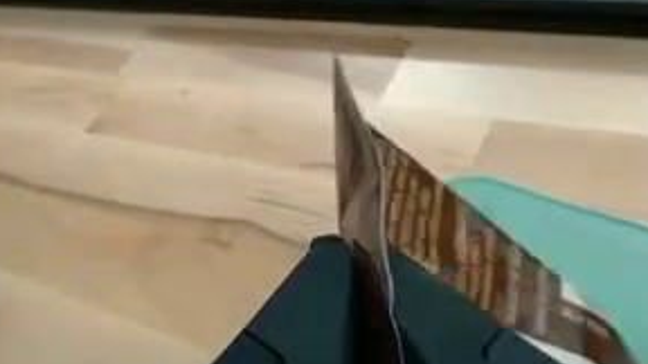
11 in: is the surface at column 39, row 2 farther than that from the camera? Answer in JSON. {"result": true}
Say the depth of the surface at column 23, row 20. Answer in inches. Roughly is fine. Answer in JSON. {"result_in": 20}
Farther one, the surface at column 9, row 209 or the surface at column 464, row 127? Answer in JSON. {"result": "surface at column 9, row 209"}
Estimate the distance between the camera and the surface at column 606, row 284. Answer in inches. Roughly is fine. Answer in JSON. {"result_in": 10}
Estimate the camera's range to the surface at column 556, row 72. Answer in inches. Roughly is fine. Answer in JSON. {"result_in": 12}
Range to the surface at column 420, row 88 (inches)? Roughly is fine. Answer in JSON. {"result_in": 13}
